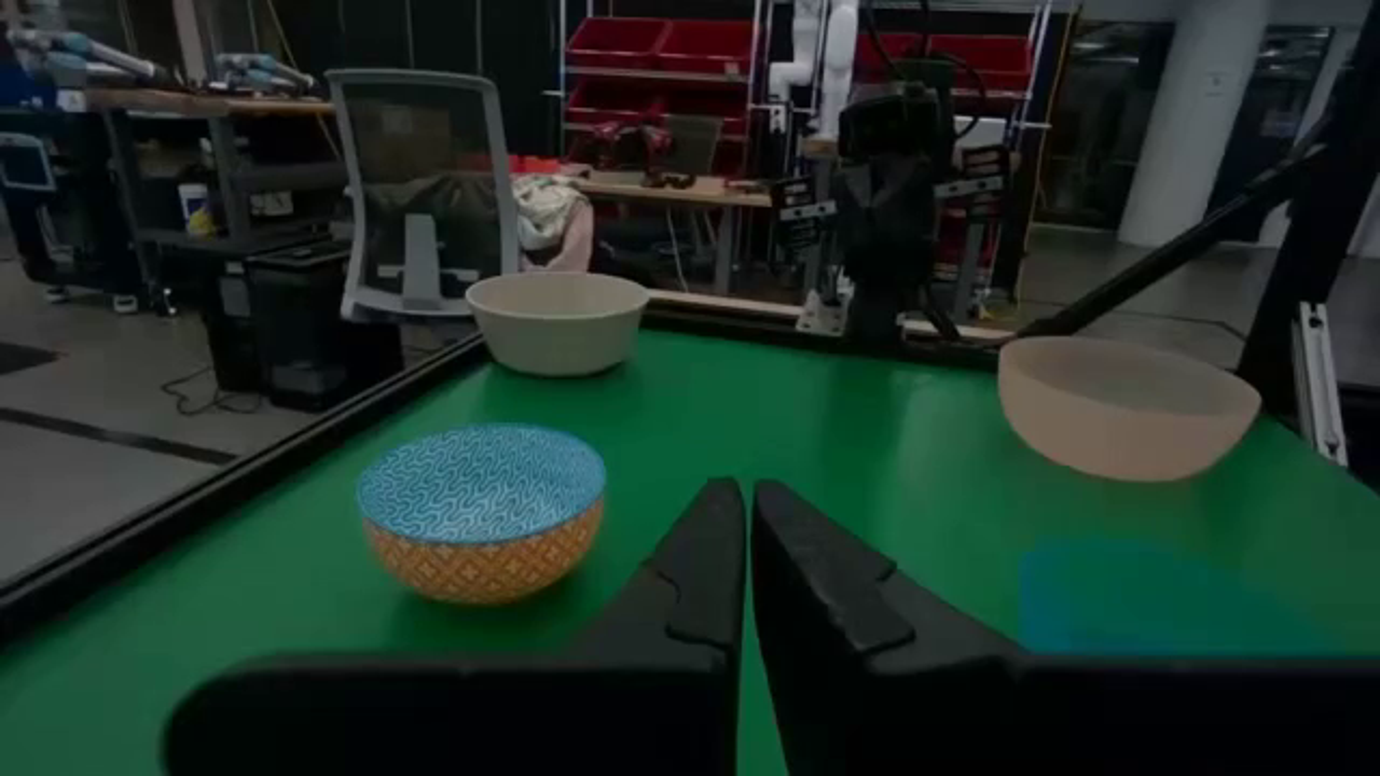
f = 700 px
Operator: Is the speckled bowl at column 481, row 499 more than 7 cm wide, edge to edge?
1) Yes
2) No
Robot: 1)
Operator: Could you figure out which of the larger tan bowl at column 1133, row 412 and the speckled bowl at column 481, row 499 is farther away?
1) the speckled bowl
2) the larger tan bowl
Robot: 2)
